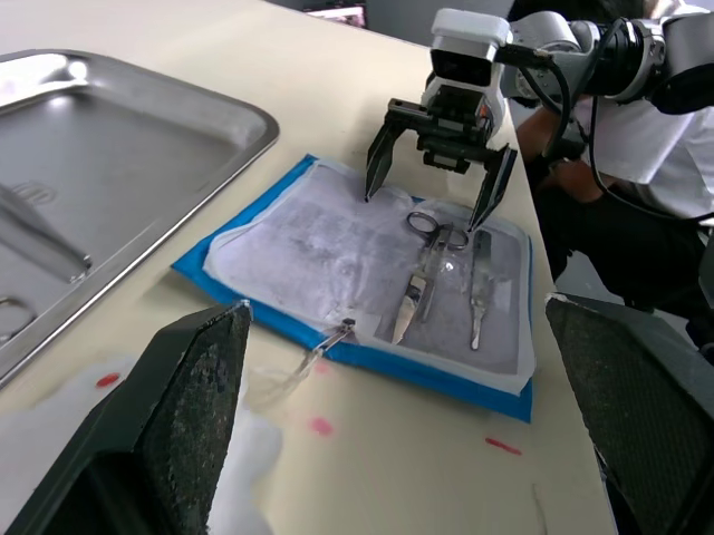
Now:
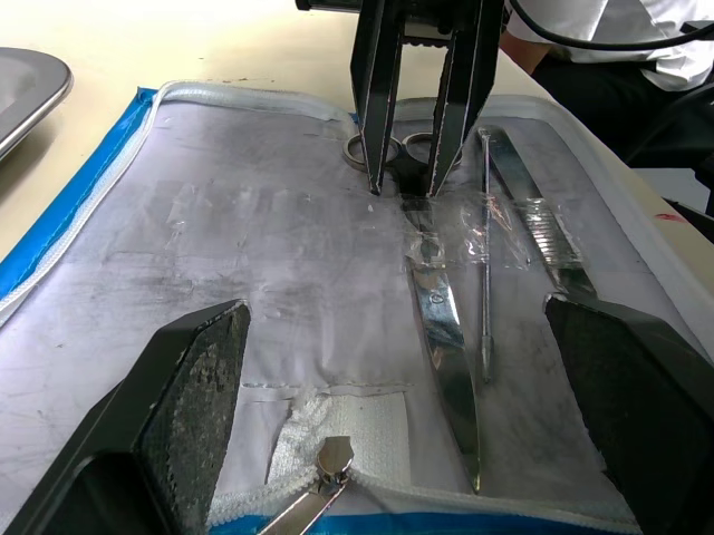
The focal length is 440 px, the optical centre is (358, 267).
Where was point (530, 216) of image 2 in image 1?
[482, 285]
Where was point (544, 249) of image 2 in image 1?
[479, 301]
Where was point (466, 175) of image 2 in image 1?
[460, 254]
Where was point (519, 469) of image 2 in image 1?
[417, 373]
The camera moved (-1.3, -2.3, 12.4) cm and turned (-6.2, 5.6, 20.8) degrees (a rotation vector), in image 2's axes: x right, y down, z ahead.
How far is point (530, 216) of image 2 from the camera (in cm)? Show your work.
Same point in image 1: (482, 285)
Lens distortion: small
Without the rotation = (482, 285) rotated by (6.2, -5.6, -20.8) degrees = (428, 202)
Disparity in x = 428 - 530 = -102 px
Pixels from centre = 428 - 358 = 70 px
Depth = (focal length * move right - pixels from centre * move ahead) / disparity = (440 * (-1.3) - 70 * 12.4) / (-102) = (-572 - 868) / (-102) = -1440 / (-102) = 14.1 cm
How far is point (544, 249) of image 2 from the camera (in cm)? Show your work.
Same point in image 1: (479, 301)
Lens distortion: small
Without the rotation = (479, 301) rotated by (6.2, -5.6, -20.8) degrees = (431, 217)
Disparity in x = 431 - 544 = -113 px
Pixels from centre = 431 - 358 = 73 px
Depth = (focal length * move right - pixels from centre * move ahead) / disparity = (440 * (-1.3) - 73 * 12.4) / (-113) = (-572 - 905.2) / (-113) = -1477.2 / (-113) = 13.1 cm
